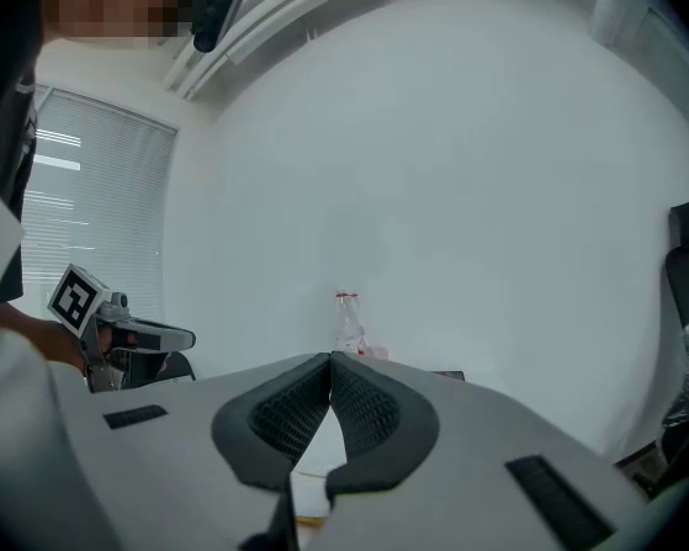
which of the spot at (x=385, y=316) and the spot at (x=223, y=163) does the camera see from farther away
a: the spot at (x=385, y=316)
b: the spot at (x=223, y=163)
b
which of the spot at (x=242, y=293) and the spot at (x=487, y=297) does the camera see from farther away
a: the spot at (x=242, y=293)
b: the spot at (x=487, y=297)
a
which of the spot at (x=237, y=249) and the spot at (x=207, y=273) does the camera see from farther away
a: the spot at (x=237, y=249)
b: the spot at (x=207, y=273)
b
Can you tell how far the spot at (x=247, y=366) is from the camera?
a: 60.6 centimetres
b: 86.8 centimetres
b
